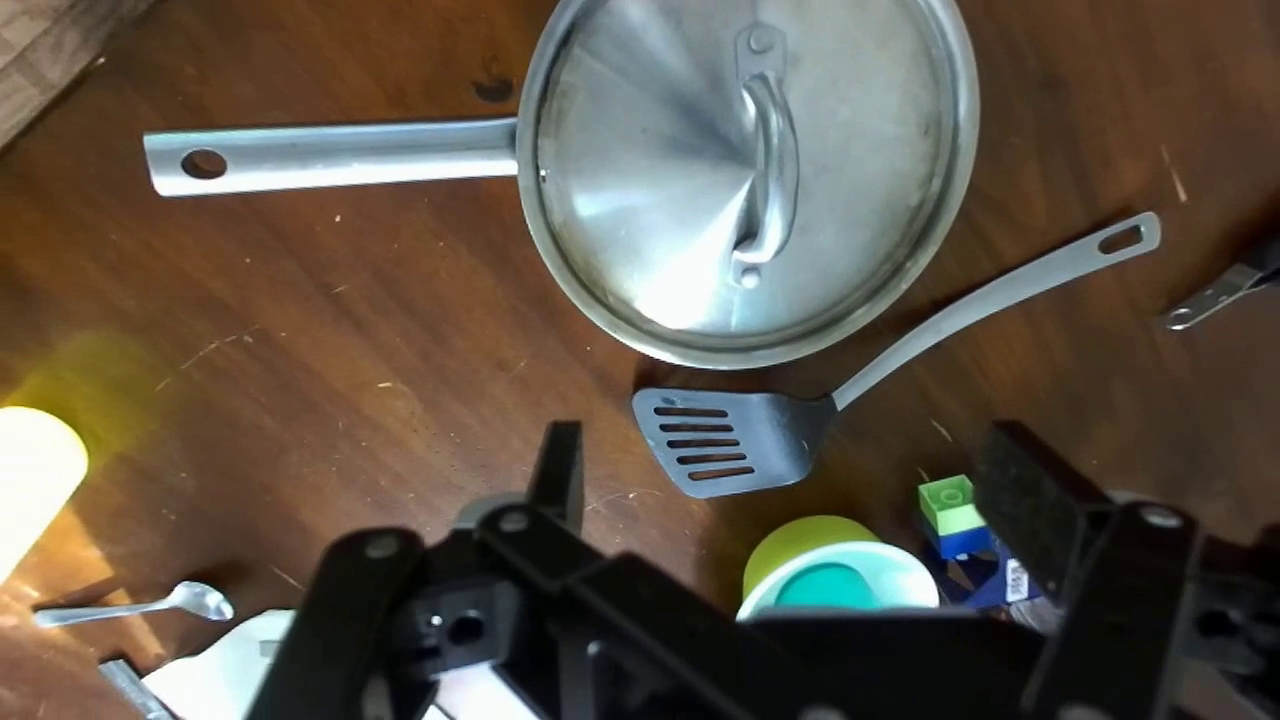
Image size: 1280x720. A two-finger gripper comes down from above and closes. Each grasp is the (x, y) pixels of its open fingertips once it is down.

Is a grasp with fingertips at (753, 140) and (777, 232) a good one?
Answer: No

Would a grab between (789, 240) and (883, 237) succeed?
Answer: No

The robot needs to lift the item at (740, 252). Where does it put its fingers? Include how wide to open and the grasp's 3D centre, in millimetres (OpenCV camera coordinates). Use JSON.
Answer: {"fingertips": [[715, 188], [815, 187]], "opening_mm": 42, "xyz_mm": [50, -73, 303]}

